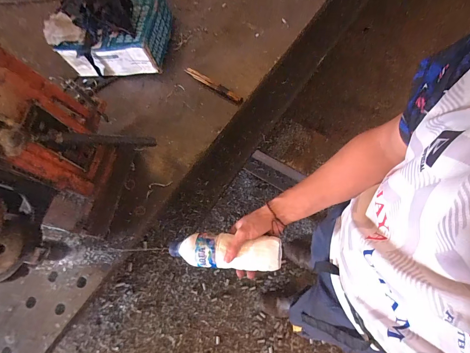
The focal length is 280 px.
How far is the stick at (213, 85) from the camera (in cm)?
80.0
